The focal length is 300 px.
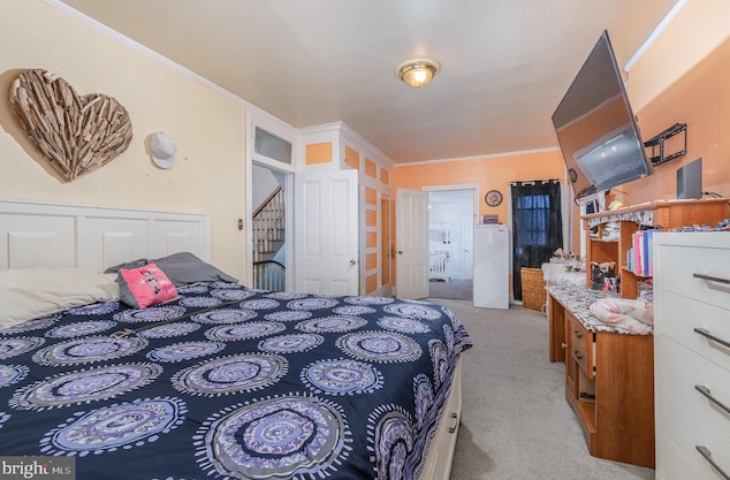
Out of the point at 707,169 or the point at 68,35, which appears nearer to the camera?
the point at 707,169

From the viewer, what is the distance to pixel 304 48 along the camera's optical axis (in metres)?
2.24

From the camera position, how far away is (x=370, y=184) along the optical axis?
4633mm

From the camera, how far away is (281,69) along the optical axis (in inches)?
99.5

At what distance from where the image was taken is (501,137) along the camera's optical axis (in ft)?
13.8

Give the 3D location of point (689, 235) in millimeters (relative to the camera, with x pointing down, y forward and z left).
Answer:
(-17, 1079, -1155)

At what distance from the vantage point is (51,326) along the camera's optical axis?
1.26 meters

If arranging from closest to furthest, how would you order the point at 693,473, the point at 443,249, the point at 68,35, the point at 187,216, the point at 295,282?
the point at 693,473 → the point at 68,35 → the point at 187,216 → the point at 295,282 → the point at 443,249

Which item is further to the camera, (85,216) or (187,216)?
(187,216)

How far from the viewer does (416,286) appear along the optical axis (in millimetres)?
5402

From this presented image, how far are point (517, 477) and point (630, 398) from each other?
2.27 feet

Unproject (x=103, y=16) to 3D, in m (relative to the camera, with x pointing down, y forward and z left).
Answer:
(-1.43, 1.94, 1.68)

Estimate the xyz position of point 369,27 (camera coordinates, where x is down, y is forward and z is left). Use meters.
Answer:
(-1.41, 2.01, -0.03)

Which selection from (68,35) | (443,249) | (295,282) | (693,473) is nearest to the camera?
(693,473)

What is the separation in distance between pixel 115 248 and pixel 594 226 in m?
3.45

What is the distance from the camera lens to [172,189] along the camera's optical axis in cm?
245

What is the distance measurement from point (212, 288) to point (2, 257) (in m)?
1.01

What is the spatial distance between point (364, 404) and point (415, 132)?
12.6 ft

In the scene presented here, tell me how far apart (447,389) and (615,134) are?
1754 mm

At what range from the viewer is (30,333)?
3.87 feet

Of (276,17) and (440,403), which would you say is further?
(276,17)

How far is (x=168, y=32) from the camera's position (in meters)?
2.09

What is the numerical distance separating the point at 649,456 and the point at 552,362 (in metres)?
1.25
